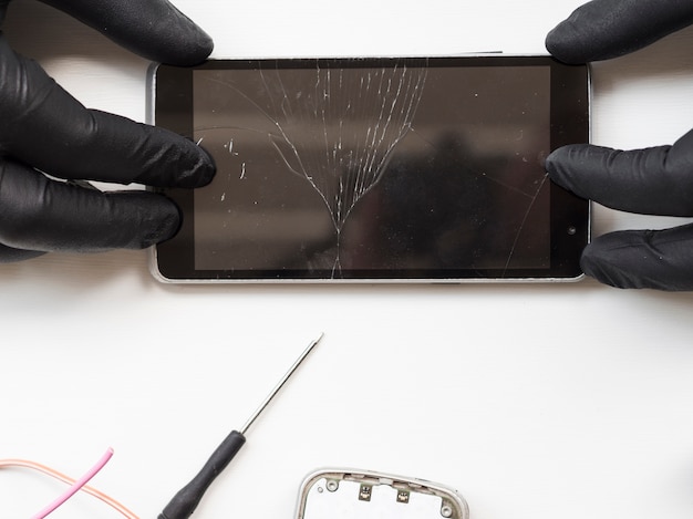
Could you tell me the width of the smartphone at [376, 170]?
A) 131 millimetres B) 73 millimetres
B) 73 millimetres
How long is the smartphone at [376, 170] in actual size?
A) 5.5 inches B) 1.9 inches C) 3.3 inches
A) 5.5 inches
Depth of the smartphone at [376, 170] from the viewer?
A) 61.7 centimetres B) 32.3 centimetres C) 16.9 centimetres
B) 32.3 centimetres
